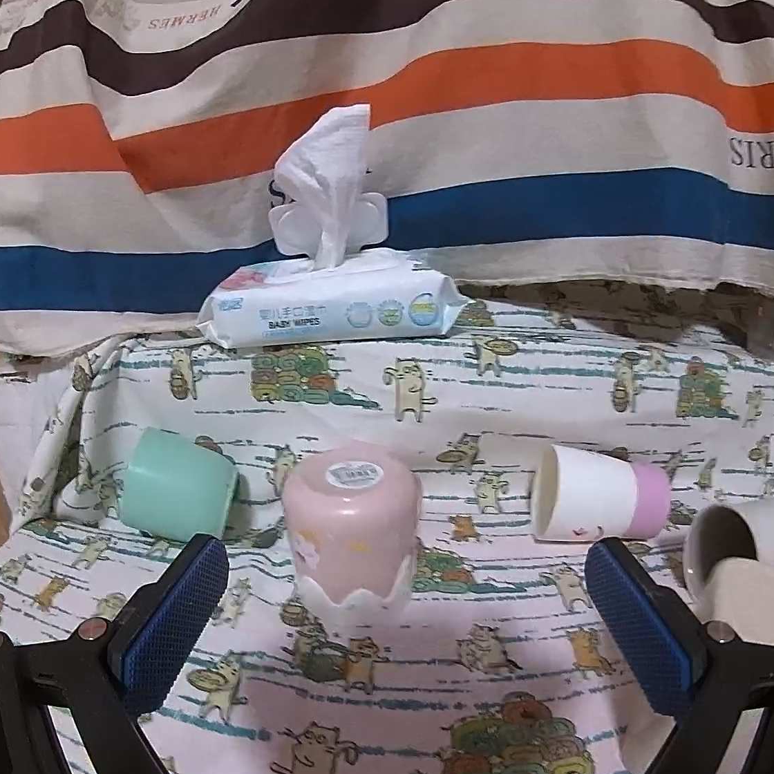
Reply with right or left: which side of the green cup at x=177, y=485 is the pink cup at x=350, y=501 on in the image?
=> right
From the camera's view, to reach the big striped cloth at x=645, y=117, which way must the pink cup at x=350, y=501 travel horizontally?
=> right
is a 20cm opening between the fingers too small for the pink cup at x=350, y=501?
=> no
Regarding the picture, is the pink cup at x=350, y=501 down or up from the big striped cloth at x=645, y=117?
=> down
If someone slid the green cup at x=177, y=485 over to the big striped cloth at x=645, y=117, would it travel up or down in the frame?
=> up
